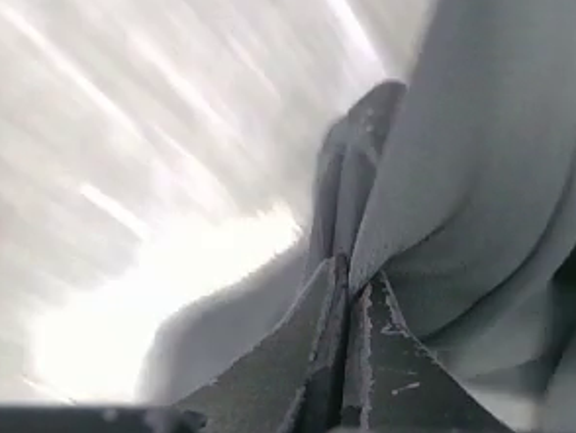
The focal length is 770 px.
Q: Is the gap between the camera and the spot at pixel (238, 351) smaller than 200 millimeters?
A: Nope.
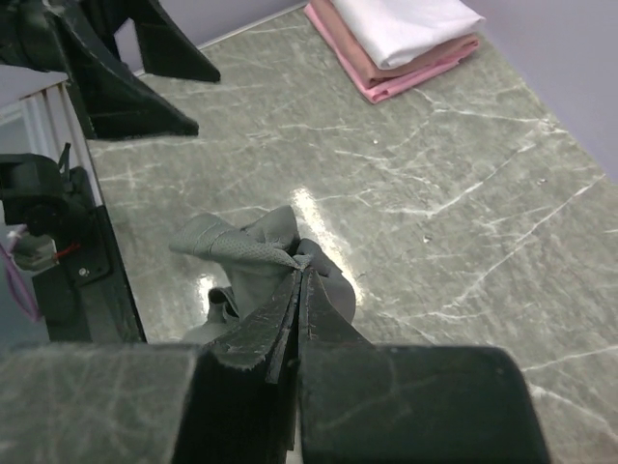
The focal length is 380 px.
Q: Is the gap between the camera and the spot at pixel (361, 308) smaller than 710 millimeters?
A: Yep.
